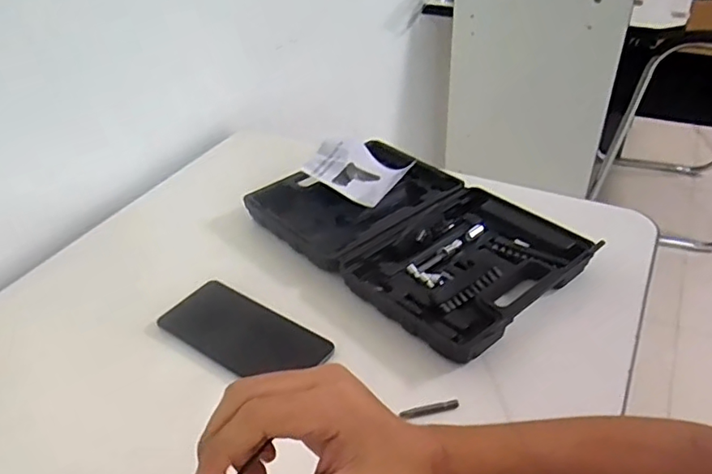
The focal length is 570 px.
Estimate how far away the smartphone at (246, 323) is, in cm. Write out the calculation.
Opposite edges: (158, 320), (334, 349)
Actual span parallel to the image plane ≈ 16.9 cm
Span in the image = sqrt((334 - 158)^2 + (349 - 320)^2) = 178 px
Depth = focal length * actual span / span in the image = 570 * 16.9 / 178 = 54.1 cm
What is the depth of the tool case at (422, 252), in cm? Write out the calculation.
Opposite edges: (244, 197), (600, 247)
Actual span parallel to the image plane ≈ 39.5 cm
Span in the image = sqrt((600 - 244)^2 + (247 - 197)^2) = 359 px
Depth = focal length * actual span / span in the image = 570 * 39.5 / 359 = 62.7 cm
